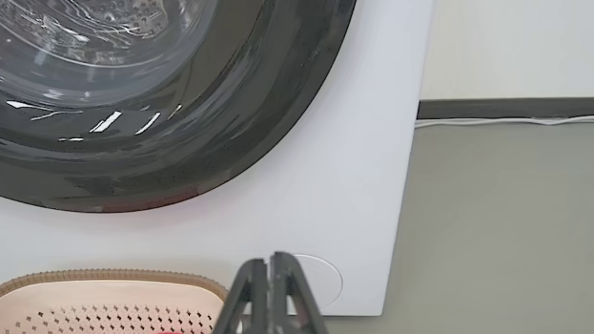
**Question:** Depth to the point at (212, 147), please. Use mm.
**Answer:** It's roughly 396 millimeters from the lens.

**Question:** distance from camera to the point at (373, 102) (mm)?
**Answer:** I'd estimate 394 millimeters.

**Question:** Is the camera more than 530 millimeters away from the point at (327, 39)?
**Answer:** no

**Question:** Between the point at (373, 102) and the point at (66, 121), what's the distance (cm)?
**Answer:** roughly 27.1 centimeters

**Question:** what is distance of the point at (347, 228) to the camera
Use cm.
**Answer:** I'd estimate 47.8 centimeters.

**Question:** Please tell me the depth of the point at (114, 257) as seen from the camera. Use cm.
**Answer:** 49.8 centimeters.

